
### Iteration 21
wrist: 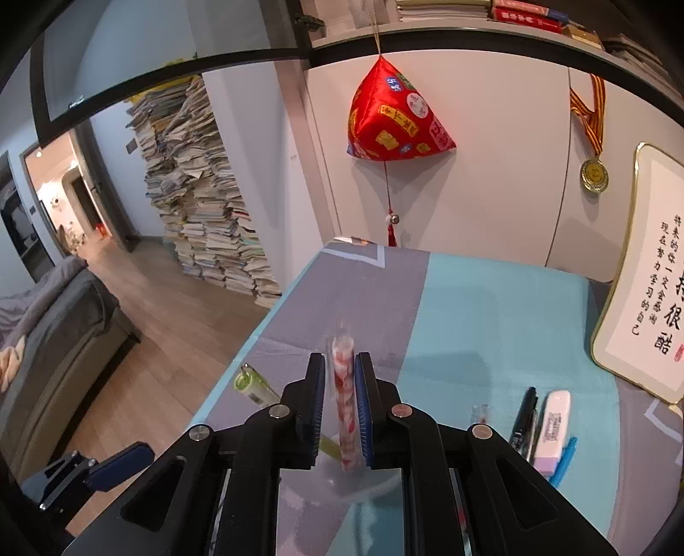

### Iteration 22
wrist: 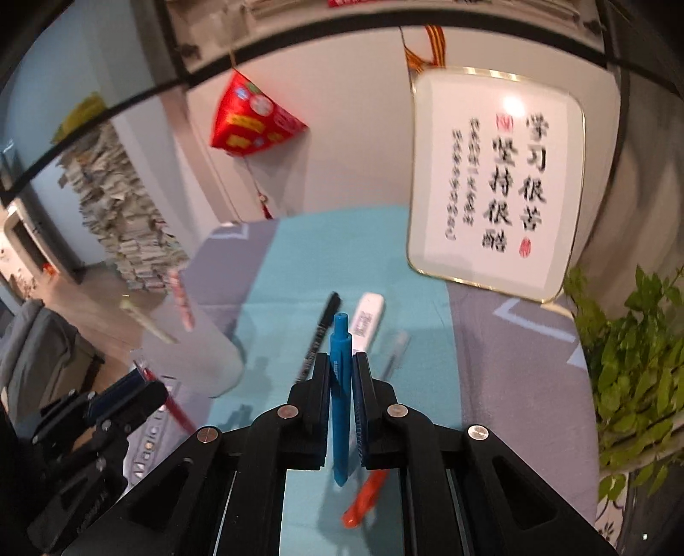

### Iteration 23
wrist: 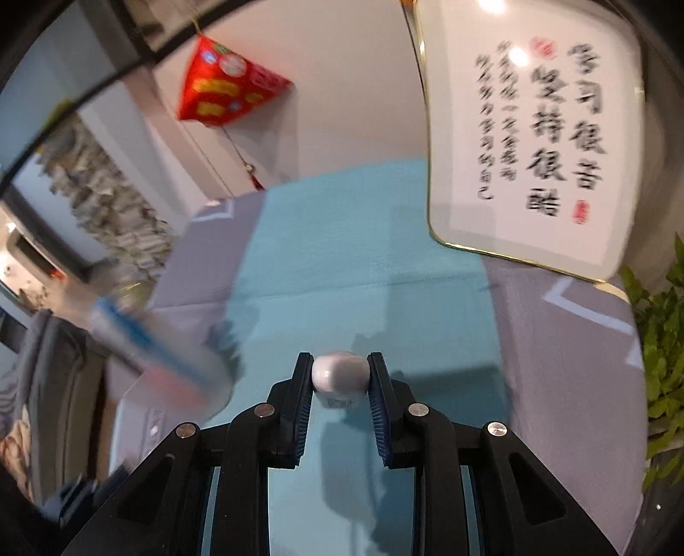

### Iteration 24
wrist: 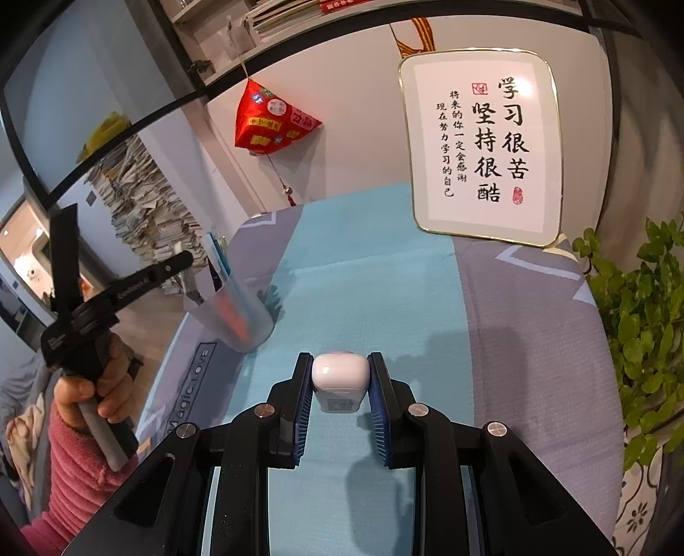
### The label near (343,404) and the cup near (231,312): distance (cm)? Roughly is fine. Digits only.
19

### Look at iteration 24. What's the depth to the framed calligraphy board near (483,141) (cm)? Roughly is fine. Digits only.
23

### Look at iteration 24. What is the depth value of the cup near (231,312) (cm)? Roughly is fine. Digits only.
26

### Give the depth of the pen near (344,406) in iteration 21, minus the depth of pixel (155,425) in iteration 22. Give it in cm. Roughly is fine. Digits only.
-12

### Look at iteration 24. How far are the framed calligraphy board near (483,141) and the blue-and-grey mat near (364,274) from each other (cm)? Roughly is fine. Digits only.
22

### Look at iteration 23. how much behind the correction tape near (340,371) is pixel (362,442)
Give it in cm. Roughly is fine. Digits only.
6

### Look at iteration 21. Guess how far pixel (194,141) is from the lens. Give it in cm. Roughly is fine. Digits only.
70

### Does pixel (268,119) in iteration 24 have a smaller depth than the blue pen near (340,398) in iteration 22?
no

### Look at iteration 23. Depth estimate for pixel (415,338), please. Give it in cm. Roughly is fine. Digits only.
19

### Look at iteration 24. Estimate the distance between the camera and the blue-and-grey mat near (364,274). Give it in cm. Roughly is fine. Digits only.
32

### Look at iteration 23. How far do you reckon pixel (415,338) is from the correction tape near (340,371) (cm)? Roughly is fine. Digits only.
10

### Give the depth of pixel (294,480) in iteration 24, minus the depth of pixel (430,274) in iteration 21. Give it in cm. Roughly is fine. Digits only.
-14

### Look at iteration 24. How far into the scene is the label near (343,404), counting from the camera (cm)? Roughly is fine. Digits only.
12

